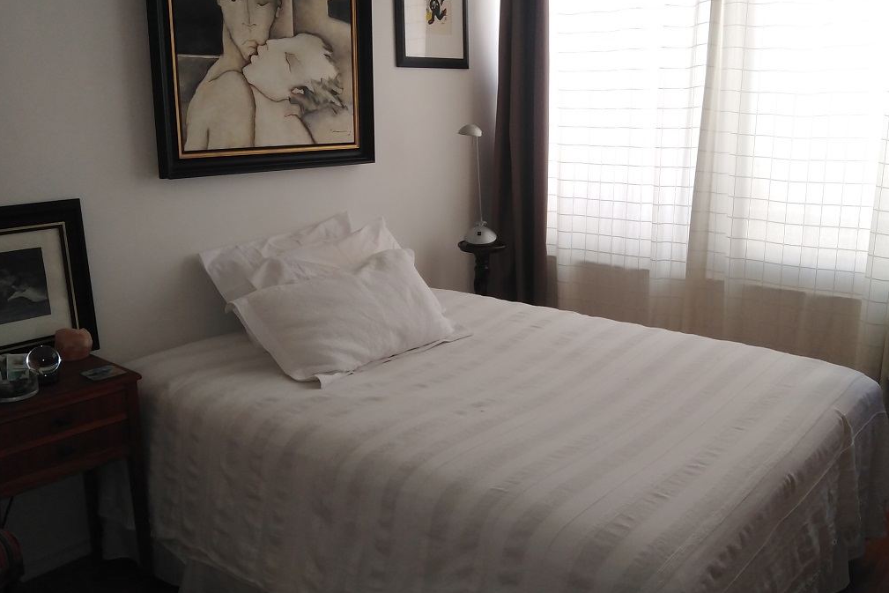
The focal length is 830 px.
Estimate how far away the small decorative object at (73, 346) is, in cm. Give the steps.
Opposite edges: (54, 344), (93, 344)
True size: about 11.6 cm
Size in the image = 93 - 54 = 39 px
Depth = focal length * true size / size in the image = 830 * 11.6 / 39 = 246.9 cm
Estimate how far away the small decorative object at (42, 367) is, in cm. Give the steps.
Opposite edges: (44, 344), (44, 385)
True size: about 11.1 cm
Size in the image = 385 - 344 = 41 px
Depth = focal length * true size / size in the image = 830 * 11.1 / 41 = 224.7 cm
